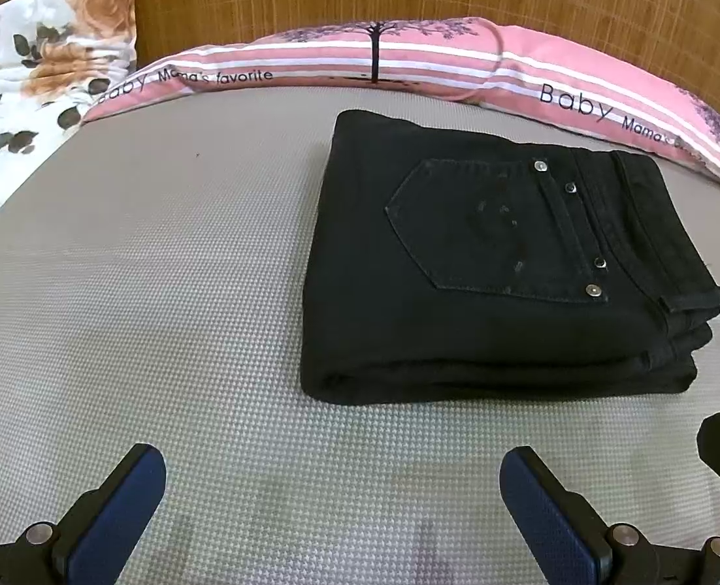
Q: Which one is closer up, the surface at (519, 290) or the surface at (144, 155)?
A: The surface at (519, 290)
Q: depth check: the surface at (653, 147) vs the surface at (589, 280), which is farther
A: The surface at (653, 147)
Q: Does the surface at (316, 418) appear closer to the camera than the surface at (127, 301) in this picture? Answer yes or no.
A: Yes
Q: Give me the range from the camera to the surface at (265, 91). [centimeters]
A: 44.3 cm
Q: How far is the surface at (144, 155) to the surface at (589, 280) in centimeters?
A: 41.4 cm
